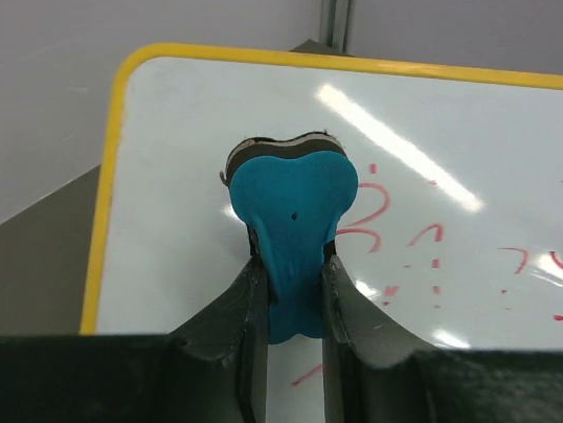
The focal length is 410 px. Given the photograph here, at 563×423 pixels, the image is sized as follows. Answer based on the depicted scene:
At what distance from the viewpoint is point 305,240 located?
0.123 m

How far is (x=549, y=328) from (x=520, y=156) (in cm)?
7.0

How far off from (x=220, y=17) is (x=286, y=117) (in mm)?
261

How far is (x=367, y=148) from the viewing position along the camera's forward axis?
167 mm

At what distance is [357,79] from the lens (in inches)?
6.68

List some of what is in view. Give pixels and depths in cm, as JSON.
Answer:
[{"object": "blue eraser", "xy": [293, 223], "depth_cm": 12.0}, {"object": "board", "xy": [183, 160], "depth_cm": 17.0}]

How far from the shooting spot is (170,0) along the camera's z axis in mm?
331

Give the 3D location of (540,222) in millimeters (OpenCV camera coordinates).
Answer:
(104, 4, 160)

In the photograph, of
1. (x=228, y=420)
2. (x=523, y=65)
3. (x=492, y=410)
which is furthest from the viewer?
(x=523, y=65)

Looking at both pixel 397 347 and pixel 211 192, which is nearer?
pixel 397 347

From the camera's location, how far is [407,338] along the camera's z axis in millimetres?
79

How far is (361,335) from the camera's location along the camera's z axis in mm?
80

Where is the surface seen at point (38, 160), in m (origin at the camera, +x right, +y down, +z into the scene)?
(-0.184, -0.038, 0.312)

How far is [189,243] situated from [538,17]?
0.394m

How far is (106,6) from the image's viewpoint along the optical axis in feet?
0.968

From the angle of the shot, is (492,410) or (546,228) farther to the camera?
(546,228)

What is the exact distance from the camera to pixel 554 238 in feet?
0.523

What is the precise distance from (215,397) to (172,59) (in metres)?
0.158
